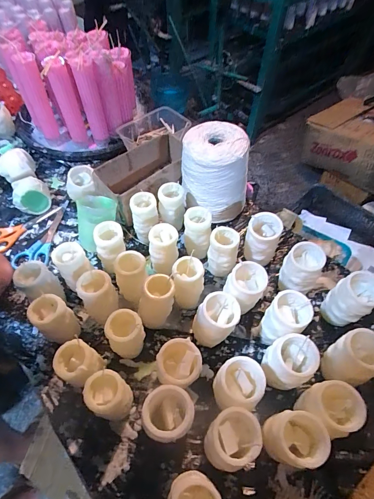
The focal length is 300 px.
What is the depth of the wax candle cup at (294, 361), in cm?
45.1
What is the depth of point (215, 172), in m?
0.562
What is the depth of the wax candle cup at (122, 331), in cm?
48.2
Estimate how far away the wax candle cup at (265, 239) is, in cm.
57.5
